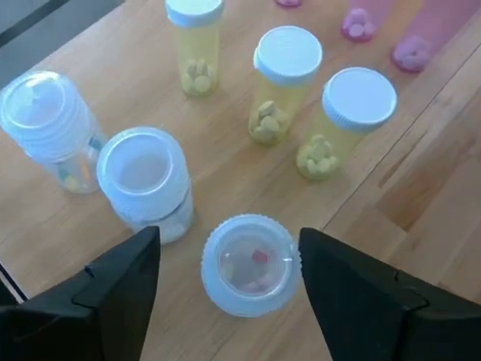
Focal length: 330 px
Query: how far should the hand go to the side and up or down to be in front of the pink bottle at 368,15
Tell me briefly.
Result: I'd say 3.3 in right and 3.3 in up.
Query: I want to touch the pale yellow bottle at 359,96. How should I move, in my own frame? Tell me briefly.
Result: It needs 1.9 in right, 1.8 in up and 1.4 in forward.
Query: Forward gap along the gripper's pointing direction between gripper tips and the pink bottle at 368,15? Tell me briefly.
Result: Around 4.7 in to go.
